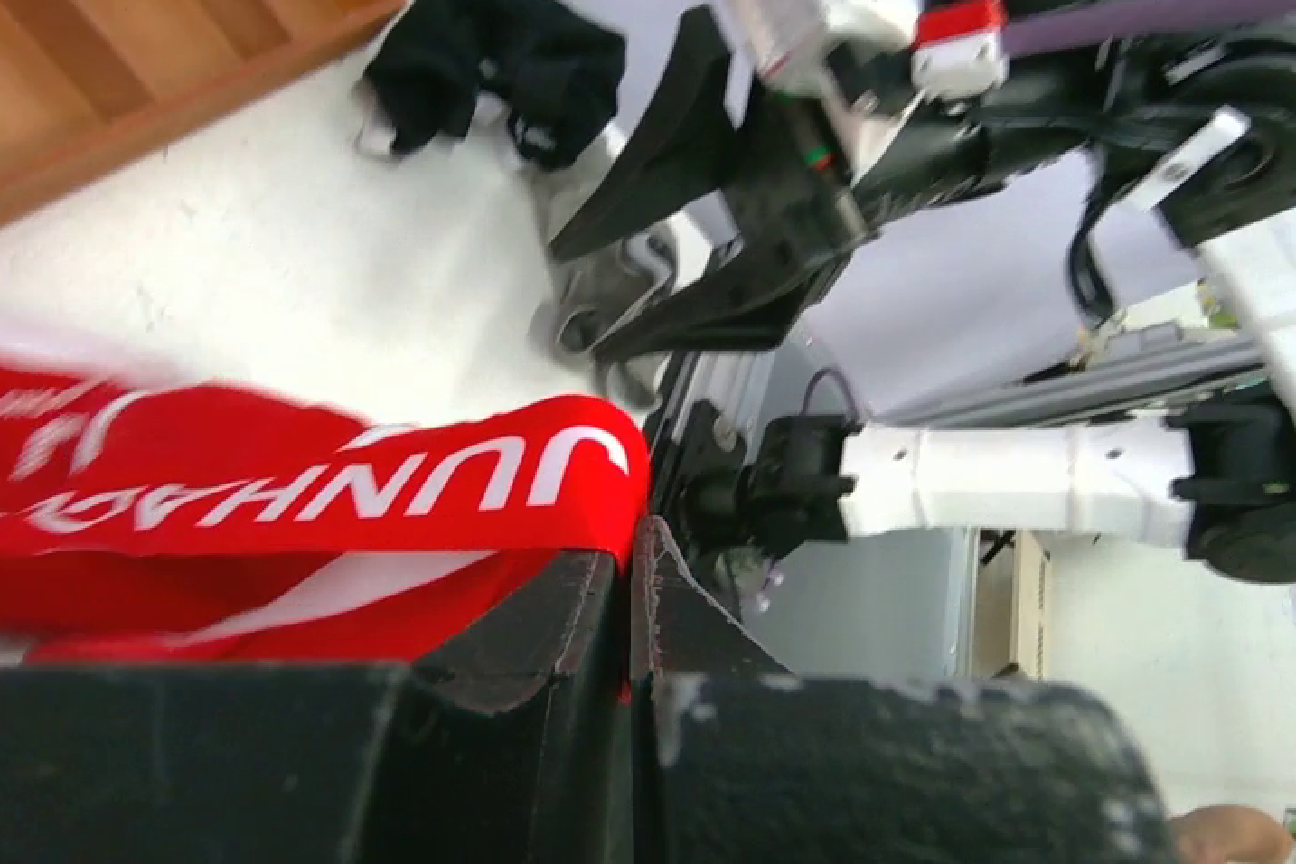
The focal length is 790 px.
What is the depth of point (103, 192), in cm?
35.8
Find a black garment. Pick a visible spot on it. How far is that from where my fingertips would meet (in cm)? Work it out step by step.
Where the fingertips would meet: at (628, 529), depth: about 14.9 cm
Black garment: at (508, 46), depth: about 50.2 cm
Ahead = object depth - fingertip depth = 50.2 - 14.9 = 35.3 cm
Right of the fingertips: about -9.0 cm
Down from the fingertips: about -27.1 cm
Total distance = sqrt(ahead^2 + right^2 + down^2) = sqrt(35.3^2 + (-9.0)^2 + (-27.1)^2) = 45.4 cm
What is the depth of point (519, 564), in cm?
14.0
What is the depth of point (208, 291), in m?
0.39
